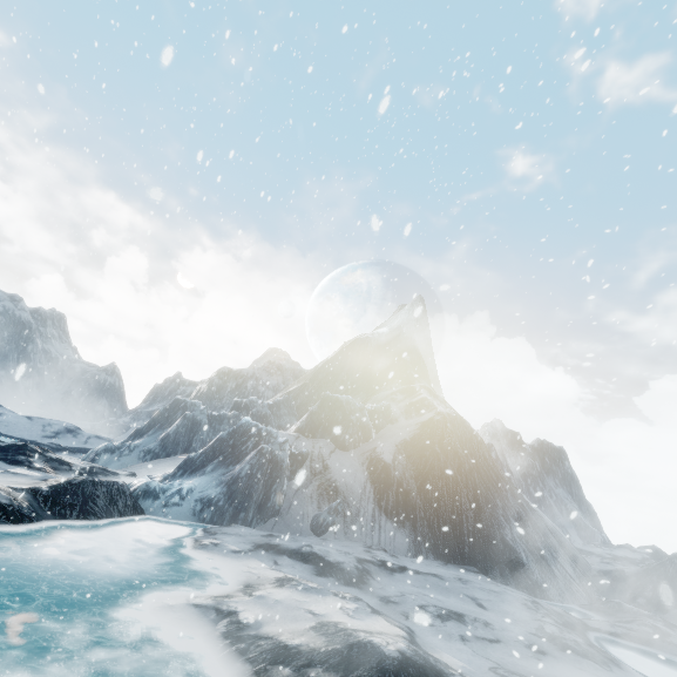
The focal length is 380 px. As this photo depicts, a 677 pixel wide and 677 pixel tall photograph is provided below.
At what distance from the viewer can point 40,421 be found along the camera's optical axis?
4776 centimetres

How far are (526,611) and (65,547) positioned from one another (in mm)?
16452

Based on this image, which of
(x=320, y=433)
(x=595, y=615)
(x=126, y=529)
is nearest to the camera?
(x=126, y=529)

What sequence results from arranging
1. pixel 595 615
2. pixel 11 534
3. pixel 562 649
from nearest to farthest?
pixel 11 534, pixel 562 649, pixel 595 615

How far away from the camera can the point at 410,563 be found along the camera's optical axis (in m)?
18.2

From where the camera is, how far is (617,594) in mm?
25851

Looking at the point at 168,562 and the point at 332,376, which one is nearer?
the point at 168,562

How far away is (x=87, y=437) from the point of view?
4953 centimetres

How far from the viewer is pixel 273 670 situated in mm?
6219

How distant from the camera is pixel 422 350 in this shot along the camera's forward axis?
55.3 m

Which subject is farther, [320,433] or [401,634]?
[320,433]

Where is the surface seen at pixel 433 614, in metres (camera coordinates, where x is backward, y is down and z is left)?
(-11.24, 8.48, -2.89)

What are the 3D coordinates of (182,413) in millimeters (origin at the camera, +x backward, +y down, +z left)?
(-35281, 7433, 14940)

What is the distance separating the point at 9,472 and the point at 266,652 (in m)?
17.3

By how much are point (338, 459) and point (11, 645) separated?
21.8 meters

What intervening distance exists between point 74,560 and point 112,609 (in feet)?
12.5

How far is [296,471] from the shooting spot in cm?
2480

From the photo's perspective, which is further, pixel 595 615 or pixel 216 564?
pixel 595 615

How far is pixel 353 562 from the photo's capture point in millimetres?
14854

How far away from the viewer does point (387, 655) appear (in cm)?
658

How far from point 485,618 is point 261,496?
12785 mm

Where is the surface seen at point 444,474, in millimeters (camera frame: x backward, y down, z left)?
(-25446, 9446, -7169)

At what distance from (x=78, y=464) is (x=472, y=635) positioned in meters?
23.6
